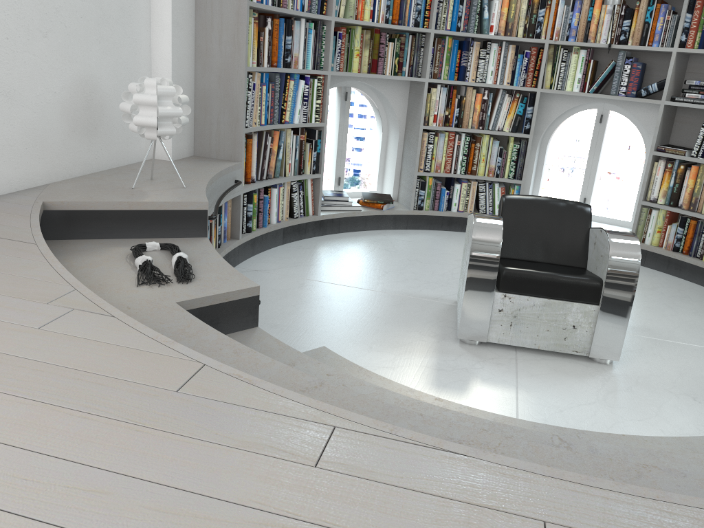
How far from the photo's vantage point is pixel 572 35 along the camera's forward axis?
15.9 ft

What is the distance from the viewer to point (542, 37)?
16.1ft

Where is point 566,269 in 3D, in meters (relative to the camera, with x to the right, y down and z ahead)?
(1.15, 0.13, 3.27)

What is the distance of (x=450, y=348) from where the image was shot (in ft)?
10.3

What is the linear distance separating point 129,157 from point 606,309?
2719 mm

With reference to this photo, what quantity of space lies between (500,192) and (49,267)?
4.13 m

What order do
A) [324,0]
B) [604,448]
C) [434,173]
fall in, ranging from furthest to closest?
[434,173]
[324,0]
[604,448]

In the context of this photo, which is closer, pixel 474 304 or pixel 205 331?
pixel 205 331

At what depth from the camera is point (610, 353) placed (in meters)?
3.08

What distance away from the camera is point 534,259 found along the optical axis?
3.43 m

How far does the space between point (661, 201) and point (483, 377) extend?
2715mm

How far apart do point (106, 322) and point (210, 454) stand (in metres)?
0.62

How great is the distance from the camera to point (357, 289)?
3.85 m

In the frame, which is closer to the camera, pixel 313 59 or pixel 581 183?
pixel 313 59

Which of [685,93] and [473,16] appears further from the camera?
[473,16]

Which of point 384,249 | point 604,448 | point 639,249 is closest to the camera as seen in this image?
point 604,448

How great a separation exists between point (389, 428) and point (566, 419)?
1.66m

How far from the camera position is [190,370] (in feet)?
4.44

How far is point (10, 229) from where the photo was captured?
86.3 inches

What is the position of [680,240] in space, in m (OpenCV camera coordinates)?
(2.52, -0.04, 4.67)

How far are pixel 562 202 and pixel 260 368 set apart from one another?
2.38m

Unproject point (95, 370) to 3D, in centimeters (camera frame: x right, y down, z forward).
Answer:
(-56, 27, 132)

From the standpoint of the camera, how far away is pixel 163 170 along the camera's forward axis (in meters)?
3.42
